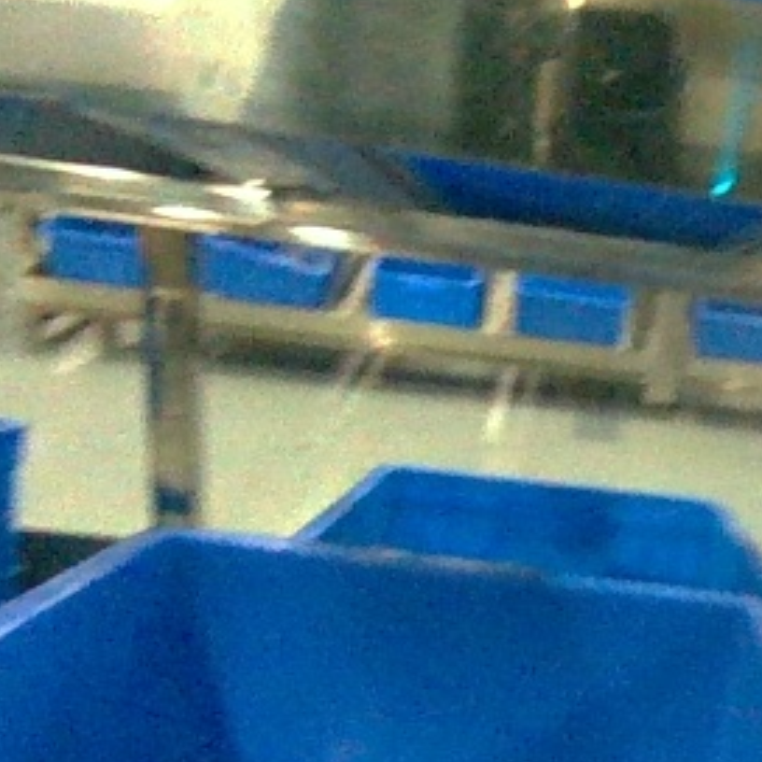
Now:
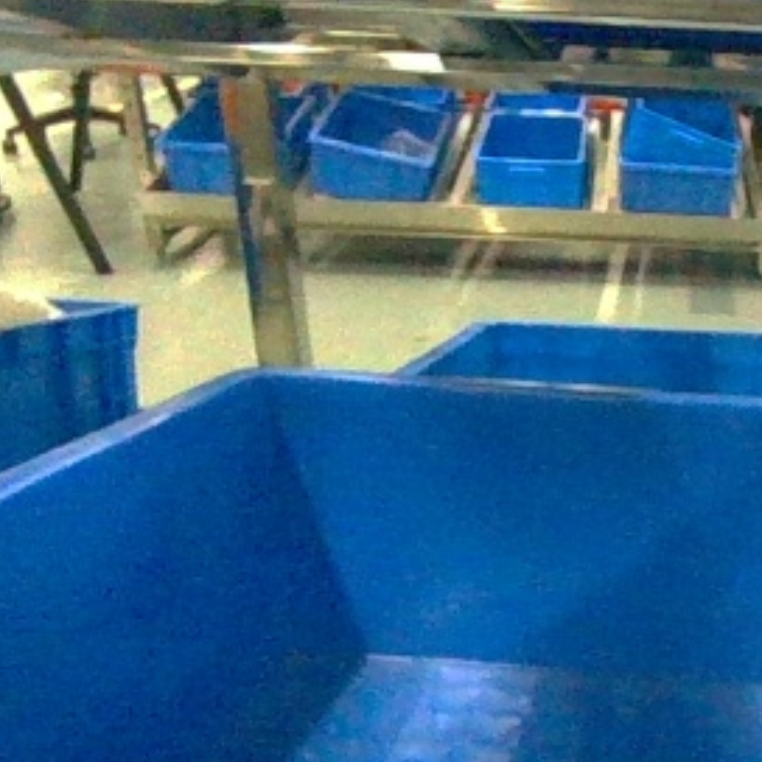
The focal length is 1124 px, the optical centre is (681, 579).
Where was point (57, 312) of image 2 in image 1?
out of view
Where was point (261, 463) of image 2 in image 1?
[163, 624]
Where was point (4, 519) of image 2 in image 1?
out of view
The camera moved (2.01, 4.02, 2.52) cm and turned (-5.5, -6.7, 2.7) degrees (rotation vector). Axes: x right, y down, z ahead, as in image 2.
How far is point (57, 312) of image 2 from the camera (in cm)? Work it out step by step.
In image 1: out of view, so can't triangulate
Depth by eye ~ 93.7 cm
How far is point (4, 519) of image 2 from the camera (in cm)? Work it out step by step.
In image 1: out of view, so can't triangulate
Depth by eye ~ 39.8 cm
